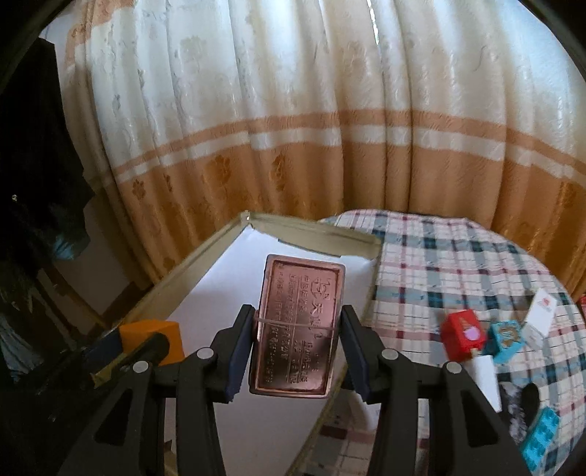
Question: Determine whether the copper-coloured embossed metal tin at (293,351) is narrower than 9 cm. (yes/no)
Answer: yes

